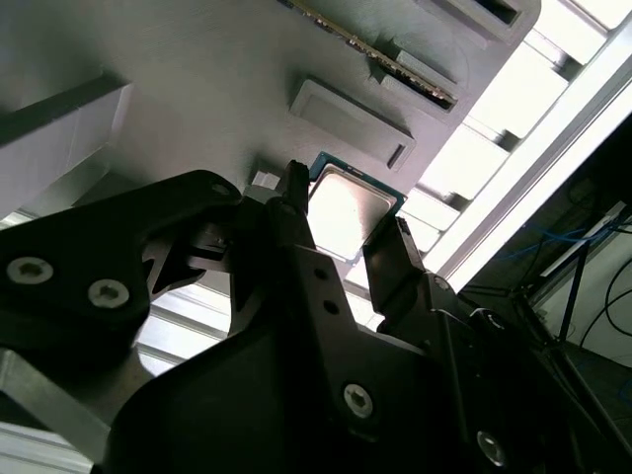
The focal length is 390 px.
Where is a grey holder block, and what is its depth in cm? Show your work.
Pixel: (326, 109)
Edge pixels: (298, 93), (407, 155)
Size in the image = √((407 − 298)² + (155 − 93)²) = 125 px
Physical size ≈ 5.6 cm
Depth = focal length × physical size / size in the image = 390 × 5.6 / 125 = 17.5 cm
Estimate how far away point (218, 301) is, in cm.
25.5
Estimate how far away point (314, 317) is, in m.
0.08
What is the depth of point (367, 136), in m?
0.18
